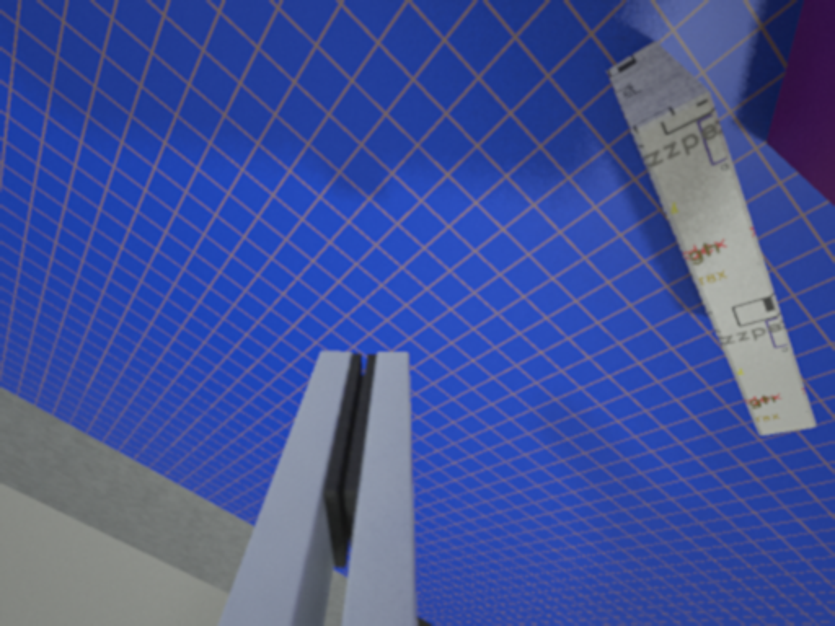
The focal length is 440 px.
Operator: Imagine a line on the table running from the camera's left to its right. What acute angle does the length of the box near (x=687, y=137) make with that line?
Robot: Roughly 54 degrees
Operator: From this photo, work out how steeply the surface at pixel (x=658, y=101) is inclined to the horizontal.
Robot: Roughly 90 degrees
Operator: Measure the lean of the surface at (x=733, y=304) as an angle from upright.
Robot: Roughly 90 degrees
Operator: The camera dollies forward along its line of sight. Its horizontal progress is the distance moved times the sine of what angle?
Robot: Roughly 42 degrees
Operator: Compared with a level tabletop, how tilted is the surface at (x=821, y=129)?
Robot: Roughly 90 degrees
